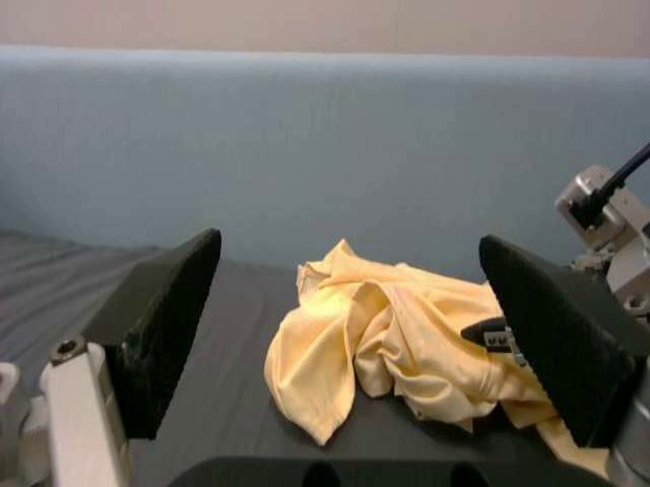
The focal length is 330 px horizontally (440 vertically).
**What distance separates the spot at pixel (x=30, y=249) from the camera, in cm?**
Somewhere near 72.4 cm.

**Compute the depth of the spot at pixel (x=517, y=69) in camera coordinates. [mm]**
The spot at pixel (x=517, y=69) sits about 656 mm away.

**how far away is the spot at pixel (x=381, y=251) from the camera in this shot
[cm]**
The camera is 74.3 cm from the spot at pixel (x=381, y=251).

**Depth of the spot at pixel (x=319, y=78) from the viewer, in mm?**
I'd say 700 mm.

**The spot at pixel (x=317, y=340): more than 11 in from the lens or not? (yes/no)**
yes

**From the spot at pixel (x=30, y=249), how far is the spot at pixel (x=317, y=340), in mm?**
It comes to 732 mm.

